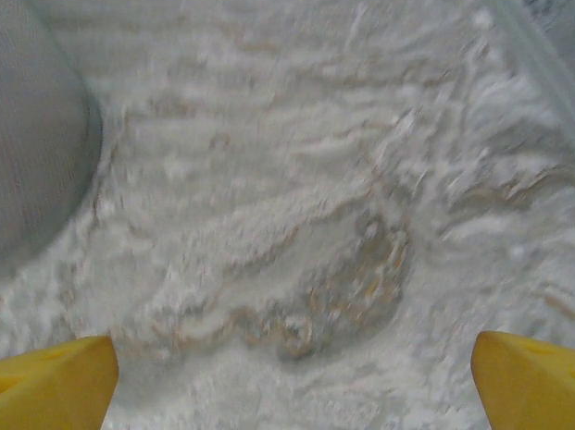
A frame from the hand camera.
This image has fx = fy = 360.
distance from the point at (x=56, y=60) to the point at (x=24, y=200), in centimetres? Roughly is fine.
approx. 9 centimetres
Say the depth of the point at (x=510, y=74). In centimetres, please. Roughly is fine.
approx. 26 centimetres
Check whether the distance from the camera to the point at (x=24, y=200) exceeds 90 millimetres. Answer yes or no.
yes
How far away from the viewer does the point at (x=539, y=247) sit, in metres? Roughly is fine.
approx. 0.21 metres
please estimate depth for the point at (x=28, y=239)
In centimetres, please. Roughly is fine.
approx. 22 centimetres
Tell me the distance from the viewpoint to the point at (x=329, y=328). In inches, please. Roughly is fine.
approx. 8 inches
